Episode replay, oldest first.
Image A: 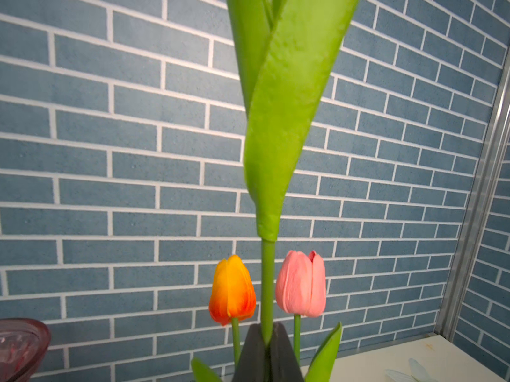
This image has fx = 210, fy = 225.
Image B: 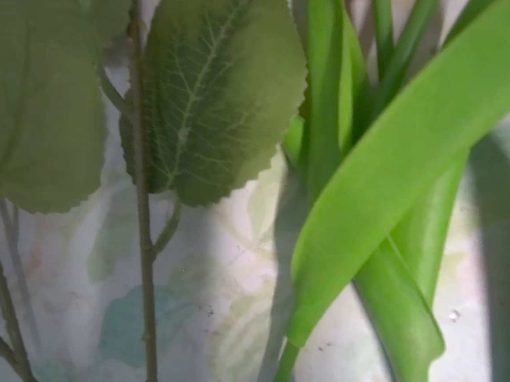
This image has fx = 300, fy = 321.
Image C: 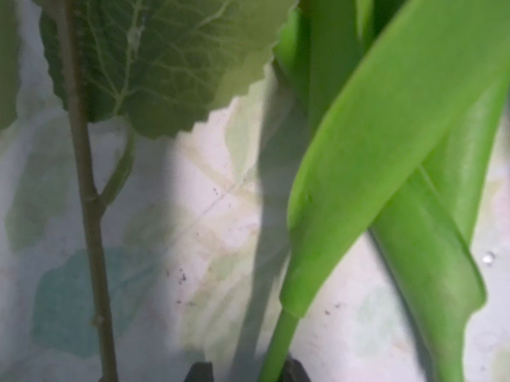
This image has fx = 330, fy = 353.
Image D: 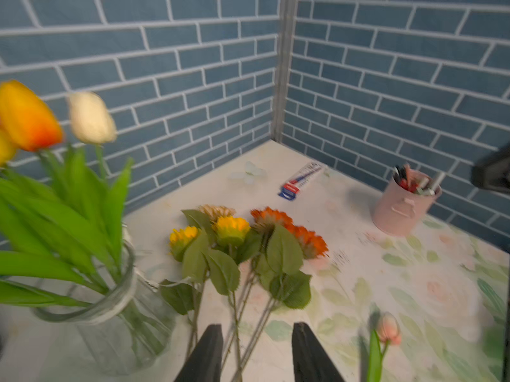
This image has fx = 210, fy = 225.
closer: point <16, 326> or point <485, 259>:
Point <16, 326>.
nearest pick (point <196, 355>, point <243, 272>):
Point <196, 355>.
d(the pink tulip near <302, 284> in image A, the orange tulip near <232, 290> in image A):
5 centimeters.
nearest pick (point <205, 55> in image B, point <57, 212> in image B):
Point <205, 55> in image B.
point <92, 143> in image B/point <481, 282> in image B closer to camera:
Point <481, 282> in image B.
